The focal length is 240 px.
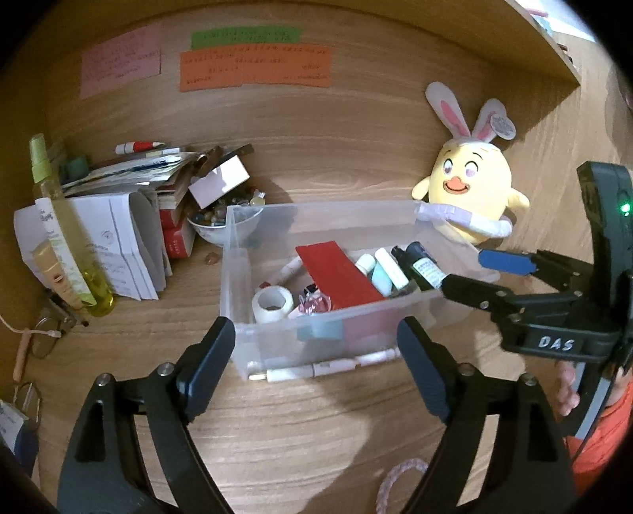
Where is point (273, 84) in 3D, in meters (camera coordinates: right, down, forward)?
(-0.058, -0.236, 0.270)

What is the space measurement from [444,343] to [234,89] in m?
0.405

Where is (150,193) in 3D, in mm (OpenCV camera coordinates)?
(-175, -66, 209)

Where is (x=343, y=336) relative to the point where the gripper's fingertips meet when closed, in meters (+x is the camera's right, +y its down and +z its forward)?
(0.021, 0.026, 0.046)

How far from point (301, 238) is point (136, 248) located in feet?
0.630

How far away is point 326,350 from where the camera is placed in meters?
0.187

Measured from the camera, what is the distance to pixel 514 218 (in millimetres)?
325

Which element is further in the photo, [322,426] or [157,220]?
[157,220]

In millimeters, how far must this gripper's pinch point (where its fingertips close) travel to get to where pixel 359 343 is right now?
84

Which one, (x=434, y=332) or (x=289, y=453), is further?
(x=434, y=332)

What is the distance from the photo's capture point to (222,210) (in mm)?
275

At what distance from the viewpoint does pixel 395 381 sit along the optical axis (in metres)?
0.189

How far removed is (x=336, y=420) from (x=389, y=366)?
2.80 inches

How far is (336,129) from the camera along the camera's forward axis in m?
0.334

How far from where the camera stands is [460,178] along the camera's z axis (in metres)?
0.310

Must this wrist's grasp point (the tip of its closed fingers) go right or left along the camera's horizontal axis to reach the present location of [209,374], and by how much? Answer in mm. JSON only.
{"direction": "left", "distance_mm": 40}

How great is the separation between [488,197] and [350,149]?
229 mm

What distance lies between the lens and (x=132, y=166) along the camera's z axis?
196 millimetres

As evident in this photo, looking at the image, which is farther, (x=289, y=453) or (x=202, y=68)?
(x=202, y=68)

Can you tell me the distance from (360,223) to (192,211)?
0.711ft

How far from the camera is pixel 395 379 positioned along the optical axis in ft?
0.624

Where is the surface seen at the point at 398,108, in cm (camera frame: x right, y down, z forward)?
(13.4, -24.0, 32.8)

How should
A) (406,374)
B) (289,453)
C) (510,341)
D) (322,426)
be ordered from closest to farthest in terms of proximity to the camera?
(510,341) → (289,453) → (322,426) → (406,374)

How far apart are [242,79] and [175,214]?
0.662ft

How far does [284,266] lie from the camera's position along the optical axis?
0.977 ft

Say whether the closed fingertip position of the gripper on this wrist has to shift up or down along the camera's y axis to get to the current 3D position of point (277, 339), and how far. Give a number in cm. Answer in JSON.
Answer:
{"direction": "down", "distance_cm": 2.0}

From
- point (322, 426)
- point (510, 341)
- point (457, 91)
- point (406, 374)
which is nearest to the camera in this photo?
point (510, 341)
